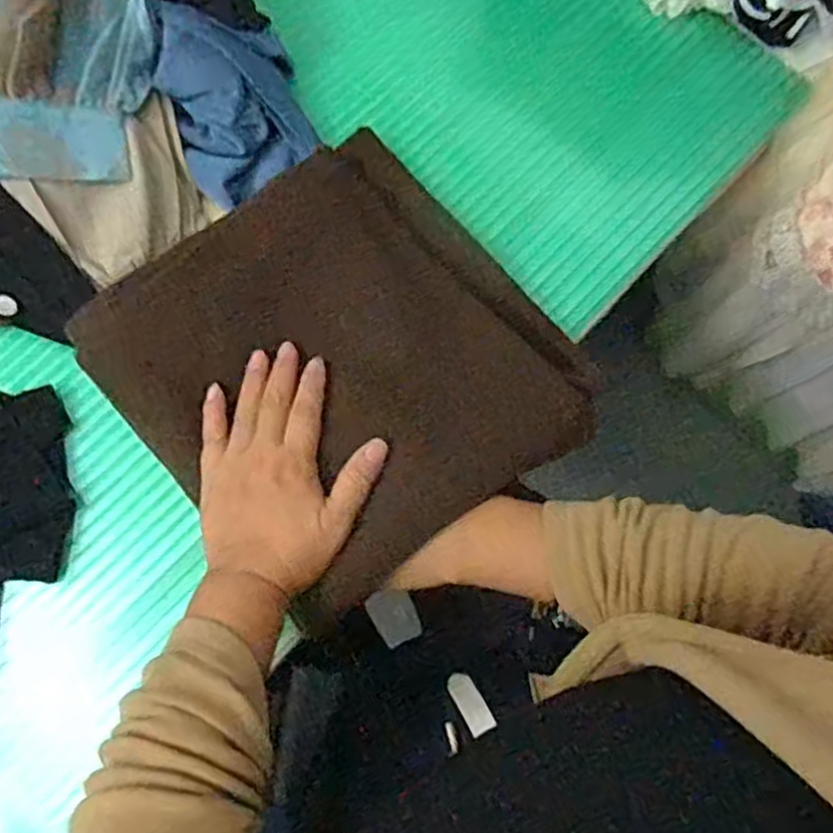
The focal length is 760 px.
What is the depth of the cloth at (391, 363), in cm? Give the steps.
Edges: (179, 485), (493, 259)
Actual size ~ 26.0 cm
Apparent size = sqrt((493 - 179)**2 + (485 - 259)**2) = 387 px
Distance = focal length * actual size / apparent size = 760 * 26.0 / 387 = 51.1 cm
